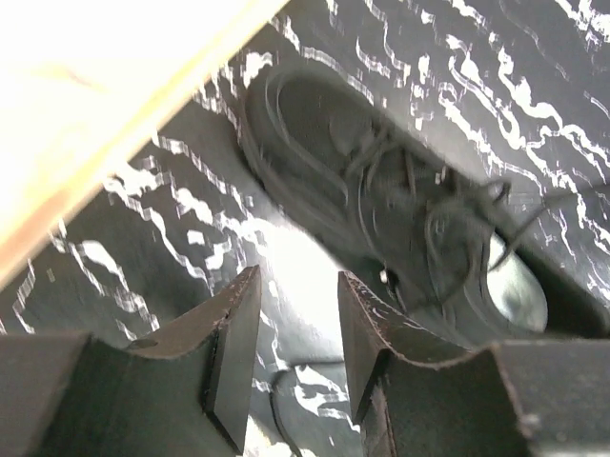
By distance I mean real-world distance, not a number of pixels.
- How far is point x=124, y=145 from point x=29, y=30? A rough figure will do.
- 0.09 metres.
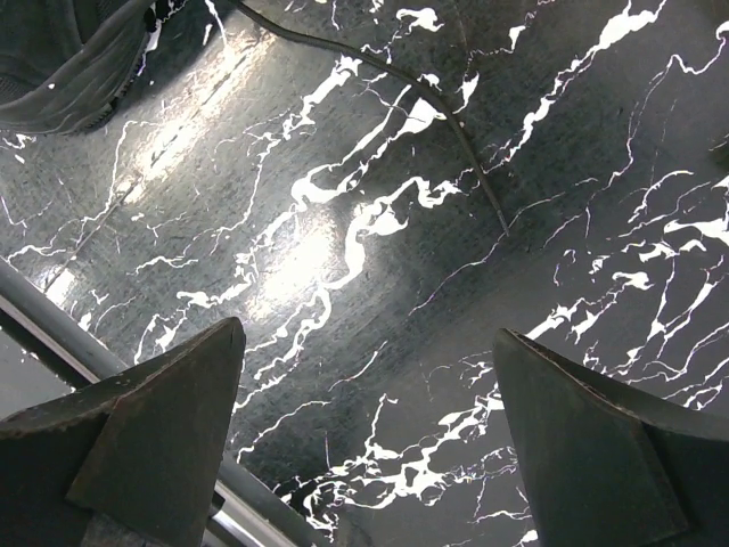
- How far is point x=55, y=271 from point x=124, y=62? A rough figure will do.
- 0.15 metres.
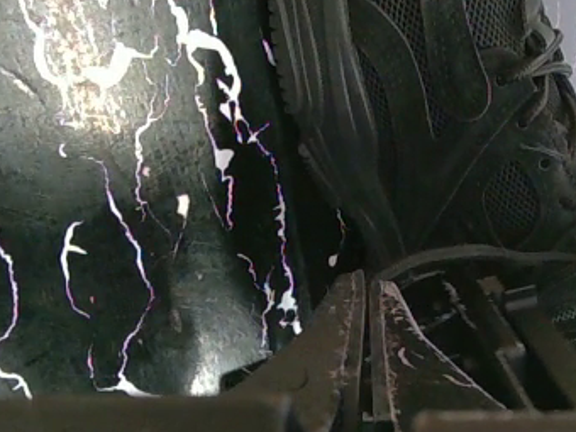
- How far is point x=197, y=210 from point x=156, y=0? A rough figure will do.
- 0.06 metres.
